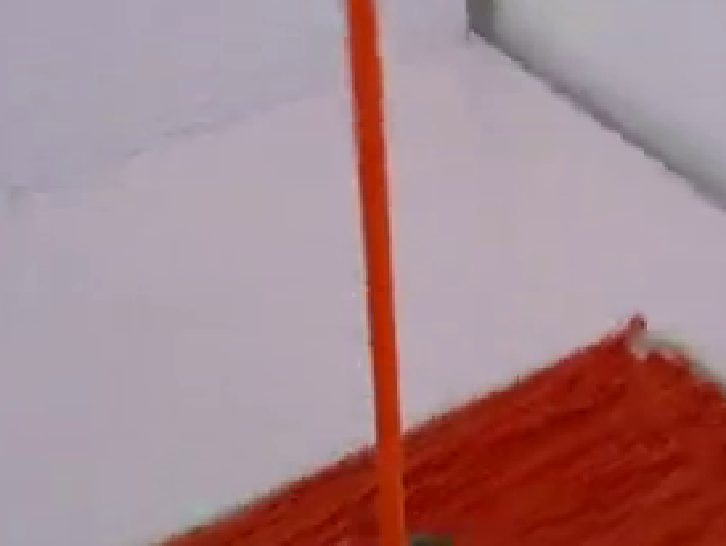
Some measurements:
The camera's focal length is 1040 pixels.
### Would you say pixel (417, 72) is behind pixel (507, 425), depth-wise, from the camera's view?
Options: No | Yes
Yes

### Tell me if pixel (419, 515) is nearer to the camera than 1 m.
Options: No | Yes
Yes

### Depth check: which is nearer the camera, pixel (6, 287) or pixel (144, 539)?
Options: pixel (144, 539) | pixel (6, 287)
pixel (144, 539)

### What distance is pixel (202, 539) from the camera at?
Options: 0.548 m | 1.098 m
0.548 m

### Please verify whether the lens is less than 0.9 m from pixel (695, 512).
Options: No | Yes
Yes

